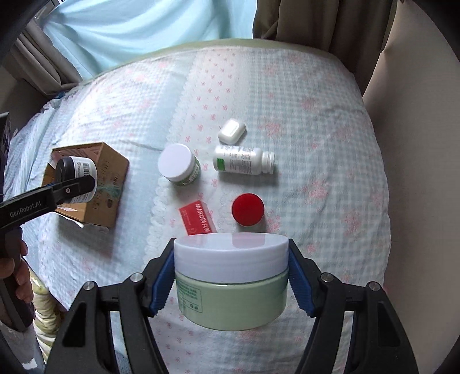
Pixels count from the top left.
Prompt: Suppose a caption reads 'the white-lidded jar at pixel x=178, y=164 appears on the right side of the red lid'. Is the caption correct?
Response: no

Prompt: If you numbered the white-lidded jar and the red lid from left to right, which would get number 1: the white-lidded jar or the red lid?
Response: the white-lidded jar

